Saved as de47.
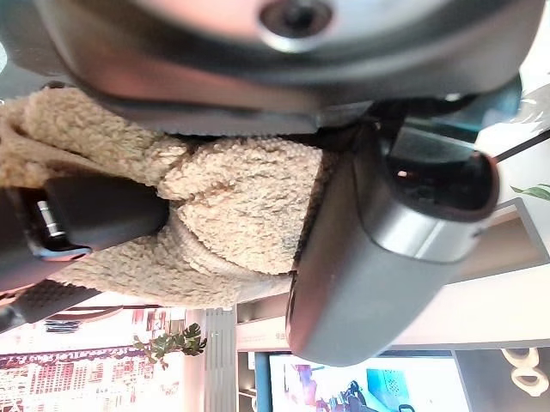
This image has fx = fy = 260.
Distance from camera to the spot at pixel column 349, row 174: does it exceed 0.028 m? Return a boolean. True
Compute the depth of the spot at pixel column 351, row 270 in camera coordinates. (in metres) 0.071 m
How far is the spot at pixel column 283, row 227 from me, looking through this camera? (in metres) 0.084 m
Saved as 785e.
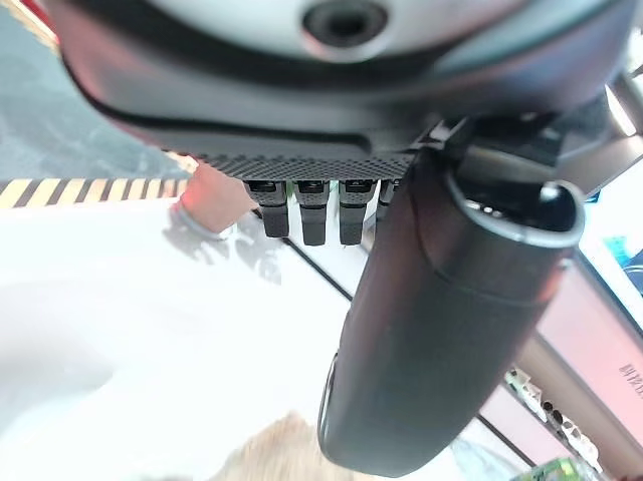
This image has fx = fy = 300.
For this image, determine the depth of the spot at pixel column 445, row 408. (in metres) 0.074 m
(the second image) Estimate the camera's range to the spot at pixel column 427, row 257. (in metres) 0.059 m
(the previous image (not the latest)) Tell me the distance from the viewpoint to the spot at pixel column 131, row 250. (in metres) 0.094 m
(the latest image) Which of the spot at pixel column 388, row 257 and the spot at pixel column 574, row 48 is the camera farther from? The spot at pixel column 388, row 257
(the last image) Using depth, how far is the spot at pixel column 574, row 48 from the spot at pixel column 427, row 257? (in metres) 0.037 m
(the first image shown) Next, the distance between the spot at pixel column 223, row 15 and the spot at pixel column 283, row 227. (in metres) 0.056 m
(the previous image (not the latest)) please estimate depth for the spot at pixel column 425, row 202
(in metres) 0.054 m
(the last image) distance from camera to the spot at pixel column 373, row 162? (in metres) 0.078 m
